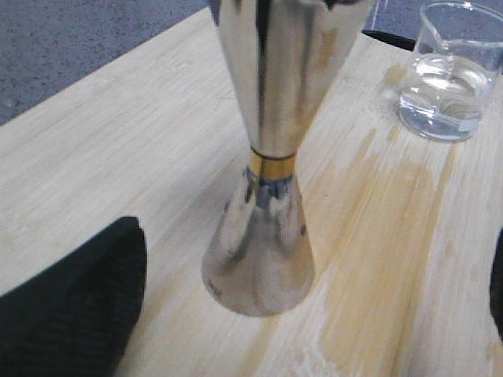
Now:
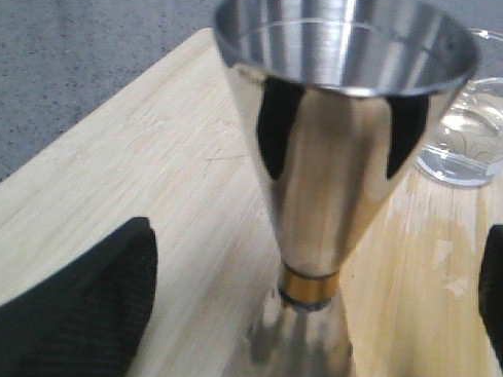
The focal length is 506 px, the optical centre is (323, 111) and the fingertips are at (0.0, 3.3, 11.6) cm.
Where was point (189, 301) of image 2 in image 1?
[190, 195]
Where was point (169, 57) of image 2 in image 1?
[198, 14]
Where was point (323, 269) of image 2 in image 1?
[279, 150]
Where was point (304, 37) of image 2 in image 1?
out of view
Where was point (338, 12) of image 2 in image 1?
out of view
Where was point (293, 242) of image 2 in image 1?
[256, 127]
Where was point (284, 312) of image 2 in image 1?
[250, 187]
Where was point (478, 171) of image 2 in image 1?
[452, 125]
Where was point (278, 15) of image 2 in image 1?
out of view
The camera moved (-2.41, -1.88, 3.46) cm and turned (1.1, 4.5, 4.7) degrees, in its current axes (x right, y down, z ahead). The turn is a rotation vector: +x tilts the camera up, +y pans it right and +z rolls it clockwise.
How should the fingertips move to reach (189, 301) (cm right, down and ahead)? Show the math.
Same point in image 1: (190, 195)
Lens distortion: small
Without the rotation = (190, 195) rotated by (-1.1, -4.5, -4.7) degrees = (154, 220)
Shift in y = 220 - 301 = -81 px
Pixels from centre = 220 - 111 = 109 px
Depth = (focal length * move down - pixels from centre * move ahead) / shift = (506 * (-1.88) - 109 * 3.46) / (-81) = (-951.28 - 377.14) / (-81) = -1328.42 / (-81) = 16.4 cm
Right of the camera = (x - centre x) * depth / focal length = (189 - 323) * 16.4 / 506 = -4.3 cm
Down from the camera = (y - centre y) * depth / focal length = (301 - 111) * 16.4 / 506 = 6.2 cm
From the fingertips = (right, down, depth) - fingertips = (-4.3, 6.2, 16.4) - (0.0, 3.3, 11.6) = (-4.3, 2.9, 4.8) cm
Would the fingertips close on that exact spot? no
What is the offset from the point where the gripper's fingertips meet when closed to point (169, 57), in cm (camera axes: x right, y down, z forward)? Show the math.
Same point in image 1: (198, 14)
Lens distortion: small
Without the rotation = (198, 14) rotated by (-1.1, -4.5, -4.7) degrees = (148, 34)
Shift in y = 34 - 57 = -23 px
Pixels from centre = 34 - 111 = -77 px
Depth = (focal length * move down - pixels from centre * move ahead) / shift = (506 * (-1.88) - (-77) * 3.46) / (-23) = (-951.28 - (-266.42)) / (-23) = -684.86 / (-23) = 29.8 cm
Right of the camera = (x - centre x) * depth / focal length = (169 - 323) * 29.8 / 506 = -9.1 cm
Down from the camera = (y - centre y) * depth / focal length = (57 - 111) * 29.8 / 506 = -3.2 cm
From the fingertips = (right, down, depth) - fingertips = (-9.1, -3.2, 29.8) - (0.0, 3.3, 11.6) = (-9.1, -6.5, 18.2) cm
Would the fingertips close on that exact spot? no
